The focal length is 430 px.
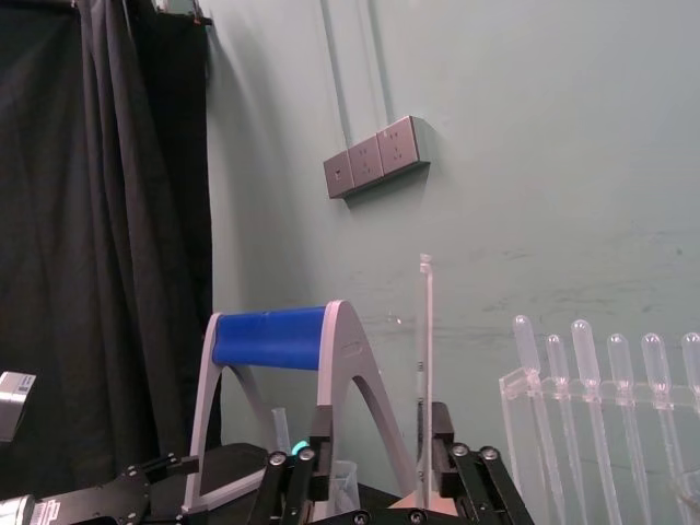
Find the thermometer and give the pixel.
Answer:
(426, 350)

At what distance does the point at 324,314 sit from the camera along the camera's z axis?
46.0cm

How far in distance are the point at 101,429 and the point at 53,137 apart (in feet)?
2.563

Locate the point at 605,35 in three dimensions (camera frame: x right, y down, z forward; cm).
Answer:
(33.5, -31.3, 57.0)

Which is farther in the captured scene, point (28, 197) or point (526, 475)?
point (28, 197)

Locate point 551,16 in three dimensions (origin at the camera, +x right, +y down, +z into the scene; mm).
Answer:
(285, -365, 615)

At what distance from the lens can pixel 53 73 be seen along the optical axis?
1.165 meters

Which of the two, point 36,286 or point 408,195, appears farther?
point 36,286

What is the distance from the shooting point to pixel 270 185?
47.25 inches

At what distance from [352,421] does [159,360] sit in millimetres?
469

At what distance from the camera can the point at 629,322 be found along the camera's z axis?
0.581 m

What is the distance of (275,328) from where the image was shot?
531 millimetres

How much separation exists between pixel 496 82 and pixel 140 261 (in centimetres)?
82.2

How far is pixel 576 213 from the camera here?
61.9 cm

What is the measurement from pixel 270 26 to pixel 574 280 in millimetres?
988

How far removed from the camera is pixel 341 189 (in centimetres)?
93.2

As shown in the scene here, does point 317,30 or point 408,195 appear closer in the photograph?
point 408,195

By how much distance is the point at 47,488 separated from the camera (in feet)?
3.537
